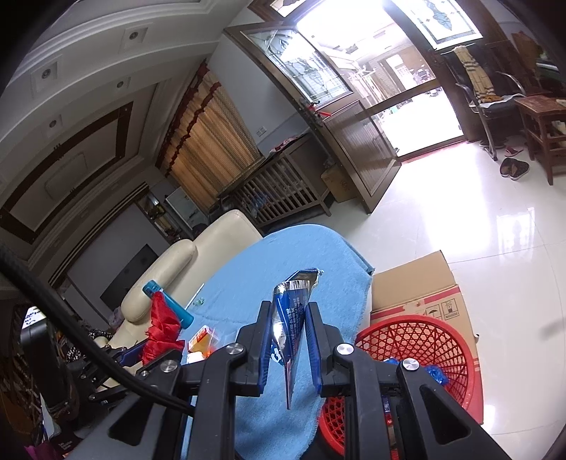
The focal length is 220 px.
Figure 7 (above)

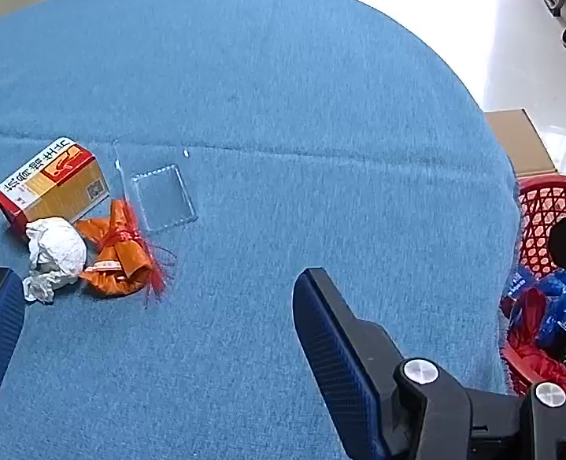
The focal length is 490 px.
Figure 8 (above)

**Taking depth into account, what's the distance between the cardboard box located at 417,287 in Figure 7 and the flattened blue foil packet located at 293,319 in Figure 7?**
Estimated: 48.4cm.

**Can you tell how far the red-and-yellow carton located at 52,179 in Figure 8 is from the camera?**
It's 33.2cm away.

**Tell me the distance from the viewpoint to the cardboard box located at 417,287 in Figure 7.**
The cardboard box located at 417,287 in Figure 7 sits about 46.4cm away.

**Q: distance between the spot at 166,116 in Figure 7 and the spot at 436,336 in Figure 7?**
They're about 437.9cm apart.

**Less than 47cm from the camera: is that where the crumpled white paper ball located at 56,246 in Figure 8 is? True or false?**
true

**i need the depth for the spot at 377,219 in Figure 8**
35.6cm.

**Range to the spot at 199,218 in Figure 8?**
I'd say 36.3cm.

